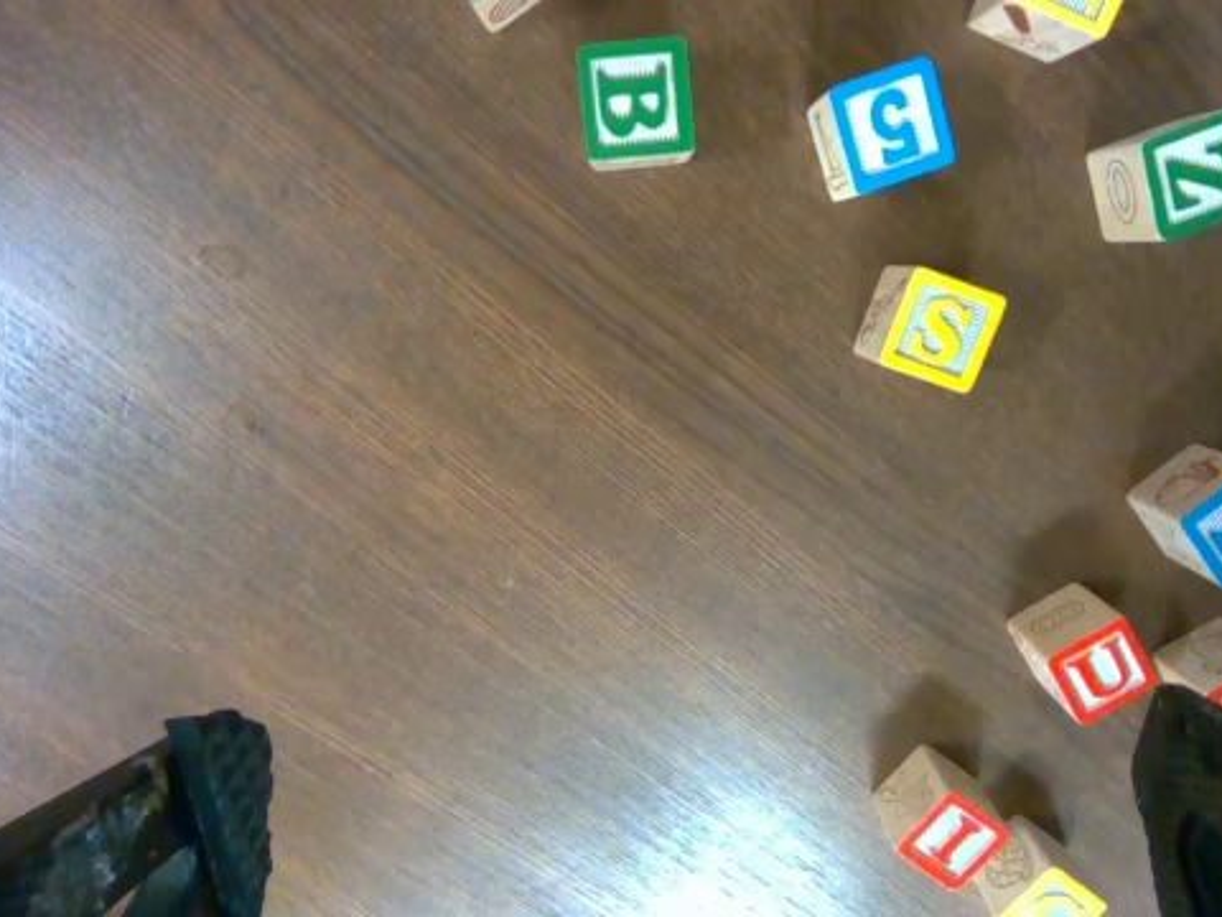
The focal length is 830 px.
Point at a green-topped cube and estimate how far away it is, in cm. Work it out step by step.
Position in the image: (635, 72)
Opposite edges: (585, 108), (691, 98)
Span in pixels = √((691 − 585)² + (108 − 98)²) = 106 px
Physical span ≈ 2.9 cm
Depth = focal length × physical span ÷ span in pixels = 830 × 2.9 ÷ 106 = 22.7 cm
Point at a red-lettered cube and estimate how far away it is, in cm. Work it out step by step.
Position in the image: (1080, 650)
Opposite edges: (1039, 679), (1129, 626)
Span in pixels = √((1129 − 1039)² + (679 − 626)²) = 104 px
Physical span ≈ 3.4 cm
Depth = focal length × physical span ÷ span in pixels = 830 × 3.4 ÷ 104 = 27.1 cm
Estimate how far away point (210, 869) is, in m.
0.084
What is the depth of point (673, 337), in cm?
27.0
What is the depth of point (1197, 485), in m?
0.268
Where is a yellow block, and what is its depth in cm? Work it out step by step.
Position in the image: (950, 314)
Opposite edges: (924, 381), (961, 280)
Span in pixels = √((961 − 924)² + (381 − 280)²) = 108 px
Physical span ≈ 3.1 cm
Depth = focal length × physical span ÷ span in pixels = 830 × 3.1 ÷ 108 = 23.8 cm
